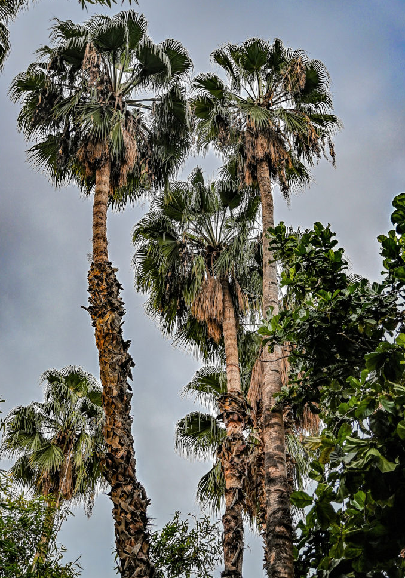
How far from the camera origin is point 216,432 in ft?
41.2

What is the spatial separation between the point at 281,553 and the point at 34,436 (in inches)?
330

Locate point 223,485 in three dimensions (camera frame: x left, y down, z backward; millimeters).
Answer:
(-424, 4036, -11751)

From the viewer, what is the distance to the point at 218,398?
9907 mm

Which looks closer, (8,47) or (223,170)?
(8,47)

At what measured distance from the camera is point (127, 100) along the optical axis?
36.4ft

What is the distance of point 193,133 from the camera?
11581mm

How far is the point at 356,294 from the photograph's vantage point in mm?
5053

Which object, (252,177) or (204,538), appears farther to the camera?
(252,177)

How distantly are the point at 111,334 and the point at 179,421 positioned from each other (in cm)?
561

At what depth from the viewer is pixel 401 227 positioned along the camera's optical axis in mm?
4378

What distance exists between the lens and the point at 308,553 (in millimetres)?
5075

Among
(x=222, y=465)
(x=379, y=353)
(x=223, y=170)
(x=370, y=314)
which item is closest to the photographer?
(x=379, y=353)

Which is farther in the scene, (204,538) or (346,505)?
(204,538)

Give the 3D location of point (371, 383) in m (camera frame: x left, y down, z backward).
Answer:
(-1.17, 0.66, -3.96)

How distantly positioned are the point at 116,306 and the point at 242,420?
3.20 m

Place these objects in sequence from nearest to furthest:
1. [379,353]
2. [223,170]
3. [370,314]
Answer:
[379,353] → [370,314] → [223,170]

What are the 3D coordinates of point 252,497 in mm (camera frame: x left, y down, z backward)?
(-988, 4086, -11178)

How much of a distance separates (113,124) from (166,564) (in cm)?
732

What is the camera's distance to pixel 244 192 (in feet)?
39.7

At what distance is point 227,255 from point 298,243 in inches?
235

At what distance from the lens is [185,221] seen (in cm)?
1215

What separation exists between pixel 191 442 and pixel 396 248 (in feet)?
29.9
